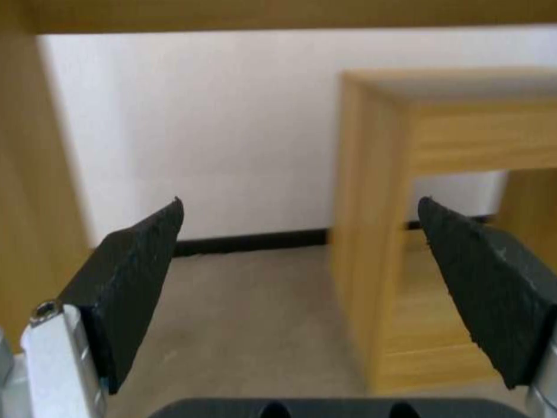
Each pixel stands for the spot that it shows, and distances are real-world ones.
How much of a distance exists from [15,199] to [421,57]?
1036 millimetres

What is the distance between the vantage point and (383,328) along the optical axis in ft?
1.858

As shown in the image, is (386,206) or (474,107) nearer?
(474,107)

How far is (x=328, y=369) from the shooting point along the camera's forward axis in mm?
698

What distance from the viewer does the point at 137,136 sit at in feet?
2.836

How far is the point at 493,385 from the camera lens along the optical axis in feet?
2.127

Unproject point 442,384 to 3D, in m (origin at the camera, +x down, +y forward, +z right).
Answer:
(0.293, 0.634, 0.365)

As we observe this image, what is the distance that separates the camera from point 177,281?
0.946 metres

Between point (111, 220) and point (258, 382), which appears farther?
point (111, 220)

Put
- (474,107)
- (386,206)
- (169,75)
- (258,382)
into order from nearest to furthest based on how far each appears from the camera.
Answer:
(474,107) < (386,206) < (258,382) < (169,75)

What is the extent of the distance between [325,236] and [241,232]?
1.005 ft

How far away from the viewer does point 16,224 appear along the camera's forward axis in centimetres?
46.6

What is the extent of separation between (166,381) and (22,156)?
1.392 feet

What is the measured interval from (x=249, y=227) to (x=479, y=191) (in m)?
0.843

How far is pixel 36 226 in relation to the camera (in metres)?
0.509

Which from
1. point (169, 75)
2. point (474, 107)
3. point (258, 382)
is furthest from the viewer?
point (169, 75)

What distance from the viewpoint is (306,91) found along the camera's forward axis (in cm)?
88.7

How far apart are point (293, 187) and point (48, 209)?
0.662 m

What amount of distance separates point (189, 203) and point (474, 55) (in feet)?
3.252

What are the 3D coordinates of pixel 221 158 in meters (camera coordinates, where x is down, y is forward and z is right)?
(-0.122, 0.919, -0.183)

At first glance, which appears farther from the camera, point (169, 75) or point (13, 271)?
point (169, 75)

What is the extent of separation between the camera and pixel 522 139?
46.3cm

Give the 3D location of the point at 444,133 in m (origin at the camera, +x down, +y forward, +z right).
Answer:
(-0.088, 0.447, 0.260)
